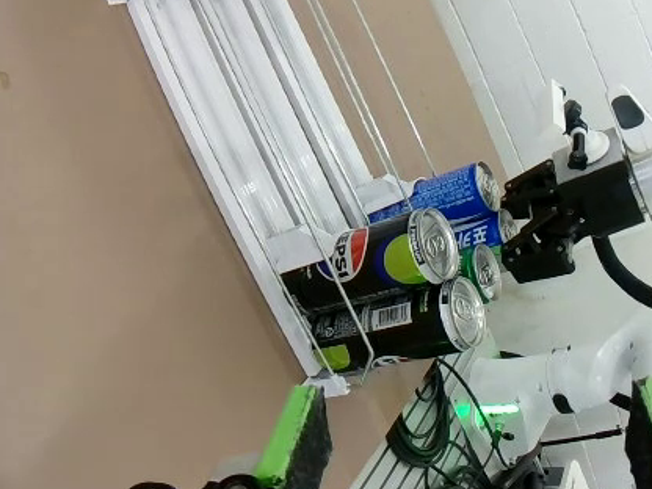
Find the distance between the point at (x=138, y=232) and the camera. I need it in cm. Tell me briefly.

The depth of the point at (x=138, y=232) is 38.1 centimeters.

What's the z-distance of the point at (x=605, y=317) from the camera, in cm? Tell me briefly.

The camera is separated from the point at (x=605, y=317) by 190.9 centimeters.

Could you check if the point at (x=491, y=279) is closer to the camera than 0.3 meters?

no

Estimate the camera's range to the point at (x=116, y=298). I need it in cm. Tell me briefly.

Relative to the camera, the point at (x=116, y=298) sits at a depth of 35.4 centimeters.

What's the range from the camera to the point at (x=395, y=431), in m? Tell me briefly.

The point at (x=395, y=431) sits 0.768 meters from the camera.

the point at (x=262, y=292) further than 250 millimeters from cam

yes

